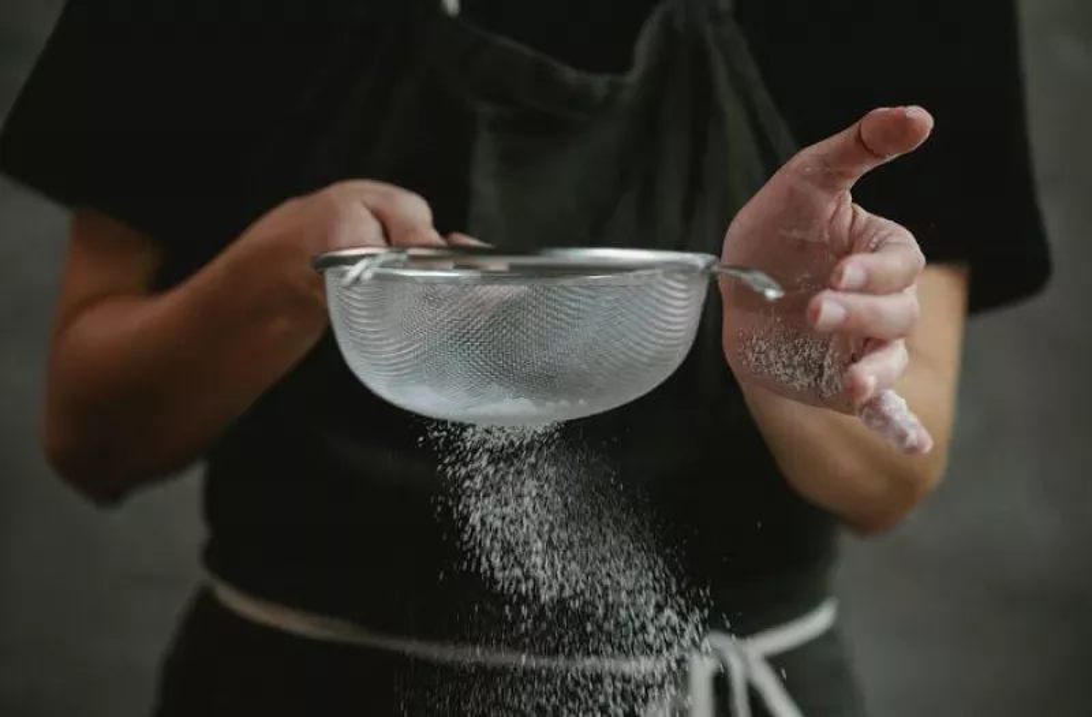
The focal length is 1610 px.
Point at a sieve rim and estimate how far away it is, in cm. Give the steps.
Position in the image: (518, 262)
Opposite edges: (313, 262), (717, 262)
Size in pixels = 717 - 313 = 404 px
Actual size ≈ 19.6 cm
Depth = focal length * actual size / size in pixels = 1610 * 19.6 / 404 = 78.1 cm
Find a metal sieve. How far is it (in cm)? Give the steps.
Position in the image: (519, 325)
Opposite edges: (335, 333), (781, 292)
Size in pixels = sqrt((781 - 335)^2 + (333 - 292)^2) = 448 px
Actual size ≈ 22.4 cm
Depth = focal length * actual size / size in pixels = 1610 * 22.4 / 448 = 80.5 cm
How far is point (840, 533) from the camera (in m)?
0.879
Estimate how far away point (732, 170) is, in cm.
84.8
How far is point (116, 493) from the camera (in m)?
0.913
